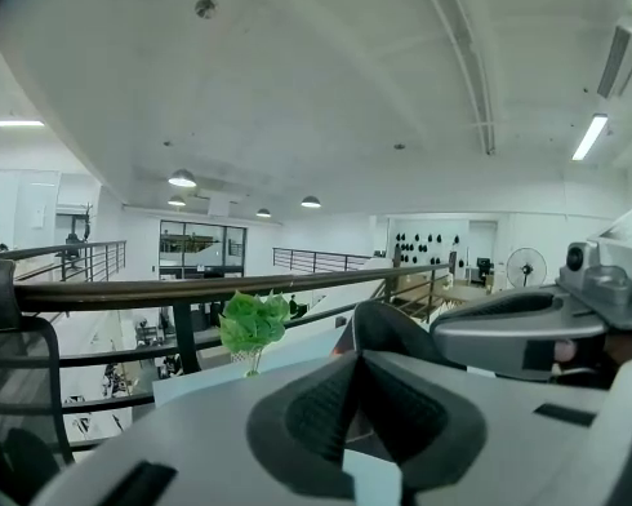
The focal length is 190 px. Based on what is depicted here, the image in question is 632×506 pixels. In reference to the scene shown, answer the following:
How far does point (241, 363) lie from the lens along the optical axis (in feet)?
1.890

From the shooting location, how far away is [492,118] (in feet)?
5.802

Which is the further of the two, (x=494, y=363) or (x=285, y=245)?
(x=285, y=245)

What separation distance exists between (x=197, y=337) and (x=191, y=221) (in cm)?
635.0

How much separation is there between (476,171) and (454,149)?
658mm

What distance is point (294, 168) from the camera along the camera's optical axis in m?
4.735

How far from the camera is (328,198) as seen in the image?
529.3cm

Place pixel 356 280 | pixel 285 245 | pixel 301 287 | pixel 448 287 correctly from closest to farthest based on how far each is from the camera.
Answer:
pixel 301 287 → pixel 356 280 → pixel 448 287 → pixel 285 245

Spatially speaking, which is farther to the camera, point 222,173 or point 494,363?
point 222,173

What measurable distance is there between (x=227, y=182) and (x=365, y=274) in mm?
5742

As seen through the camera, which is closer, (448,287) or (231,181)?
(448,287)

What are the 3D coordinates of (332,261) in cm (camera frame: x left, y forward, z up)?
(-46.9, 572.6, -24.9)

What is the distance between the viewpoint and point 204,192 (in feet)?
17.494

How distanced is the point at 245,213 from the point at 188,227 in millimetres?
1859

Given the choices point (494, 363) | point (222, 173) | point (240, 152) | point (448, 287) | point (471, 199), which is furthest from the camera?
point (222, 173)

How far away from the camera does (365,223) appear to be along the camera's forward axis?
16.774 ft

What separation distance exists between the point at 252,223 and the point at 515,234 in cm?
741.9

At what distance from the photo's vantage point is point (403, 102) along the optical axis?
7.447 ft

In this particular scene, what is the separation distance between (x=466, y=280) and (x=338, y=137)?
5.083m

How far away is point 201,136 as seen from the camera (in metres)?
3.278

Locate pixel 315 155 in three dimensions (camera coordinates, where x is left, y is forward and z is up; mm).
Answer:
(67, 4121, 2175)

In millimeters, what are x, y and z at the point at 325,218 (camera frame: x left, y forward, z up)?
(-277, 5836, 1035)

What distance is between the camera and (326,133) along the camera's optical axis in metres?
3.327
